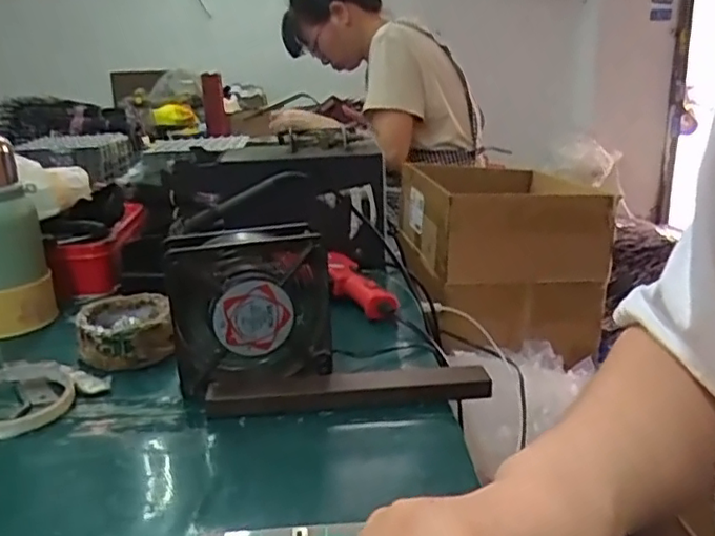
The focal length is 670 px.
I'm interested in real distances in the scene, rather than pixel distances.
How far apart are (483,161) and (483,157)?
0.033 ft

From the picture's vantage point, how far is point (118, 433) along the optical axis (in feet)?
1.52

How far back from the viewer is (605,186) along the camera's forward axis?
271.8cm

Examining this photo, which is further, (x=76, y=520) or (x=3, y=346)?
(x=3, y=346)

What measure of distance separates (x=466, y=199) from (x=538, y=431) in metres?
0.35

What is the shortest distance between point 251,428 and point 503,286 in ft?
2.10

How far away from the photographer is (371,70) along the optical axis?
140.1 centimetres

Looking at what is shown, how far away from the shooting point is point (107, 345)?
548 millimetres

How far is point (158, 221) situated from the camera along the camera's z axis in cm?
105.0

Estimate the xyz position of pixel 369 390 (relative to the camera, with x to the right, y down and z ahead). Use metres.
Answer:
(0.009, 0.090, 0.489)

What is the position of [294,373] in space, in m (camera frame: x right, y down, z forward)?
(-0.049, 0.083, 0.526)

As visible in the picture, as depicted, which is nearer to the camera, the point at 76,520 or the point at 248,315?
the point at 76,520

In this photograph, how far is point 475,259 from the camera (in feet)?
3.29

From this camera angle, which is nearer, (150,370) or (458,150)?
(150,370)

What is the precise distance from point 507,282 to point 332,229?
38.2 cm

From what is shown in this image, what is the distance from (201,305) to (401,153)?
3.104 feet

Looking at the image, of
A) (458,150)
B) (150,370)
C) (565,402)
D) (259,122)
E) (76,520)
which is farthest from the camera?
(259,122)

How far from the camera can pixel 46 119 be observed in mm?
2230

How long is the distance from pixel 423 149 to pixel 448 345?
2.244 ft

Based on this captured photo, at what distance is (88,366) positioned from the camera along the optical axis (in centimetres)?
55.6

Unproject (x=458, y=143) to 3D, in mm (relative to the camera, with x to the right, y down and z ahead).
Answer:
(228, -280, 1508)

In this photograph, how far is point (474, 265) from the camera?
1006 mm

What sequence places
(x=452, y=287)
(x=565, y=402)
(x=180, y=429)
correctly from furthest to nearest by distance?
(x=452, y=287) > (x=565, y=402) > (x=180, y=429)
